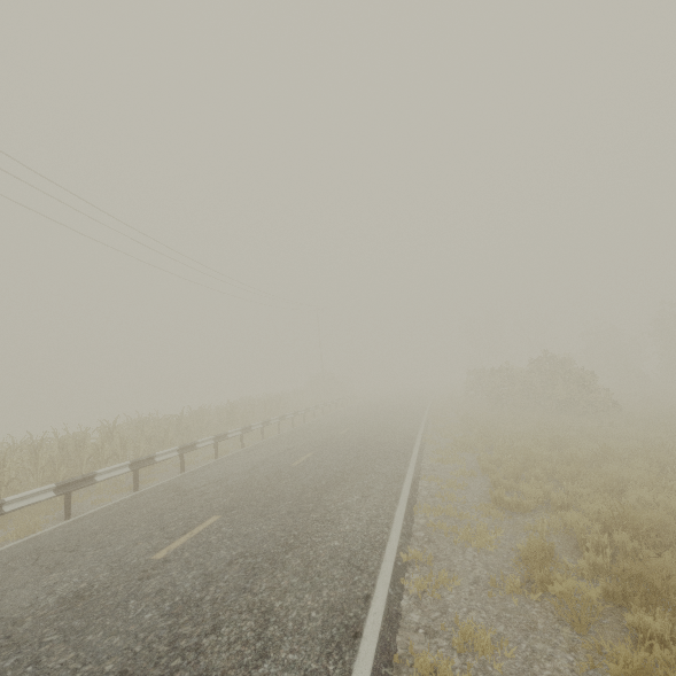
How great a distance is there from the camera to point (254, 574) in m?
5.27

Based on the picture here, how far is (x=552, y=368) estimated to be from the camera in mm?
21753

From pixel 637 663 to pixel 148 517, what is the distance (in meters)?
8.19

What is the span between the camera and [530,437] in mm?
13511

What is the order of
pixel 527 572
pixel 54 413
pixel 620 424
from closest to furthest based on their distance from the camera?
pixel 527 572
pixel 620 424
pixel 54 413

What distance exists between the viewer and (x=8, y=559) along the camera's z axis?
21.0 feet

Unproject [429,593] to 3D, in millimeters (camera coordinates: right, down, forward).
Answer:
(1241, 3468, 4953)

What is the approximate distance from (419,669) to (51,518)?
9515mm

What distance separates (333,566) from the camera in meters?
5.44

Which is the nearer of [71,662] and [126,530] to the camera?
[71,662]

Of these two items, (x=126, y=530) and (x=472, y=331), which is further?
(x=472, y=331)

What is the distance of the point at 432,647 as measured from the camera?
3998 mm

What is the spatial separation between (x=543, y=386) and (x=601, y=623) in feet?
66.1

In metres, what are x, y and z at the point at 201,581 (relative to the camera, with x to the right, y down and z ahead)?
(-1.89, 3.41, 5.15)

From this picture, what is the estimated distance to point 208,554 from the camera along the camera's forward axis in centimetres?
591

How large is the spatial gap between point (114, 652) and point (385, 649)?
9.29ft

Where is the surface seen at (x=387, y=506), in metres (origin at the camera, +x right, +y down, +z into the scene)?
(1.05, 3.60, 7.78)

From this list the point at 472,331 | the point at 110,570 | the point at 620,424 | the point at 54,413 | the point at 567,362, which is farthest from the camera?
the point at 54,413

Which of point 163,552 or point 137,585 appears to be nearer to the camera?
point 137,585

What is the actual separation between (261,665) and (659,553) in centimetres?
546

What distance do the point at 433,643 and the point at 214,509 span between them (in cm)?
547

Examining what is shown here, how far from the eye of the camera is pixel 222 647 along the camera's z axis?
3886 mm
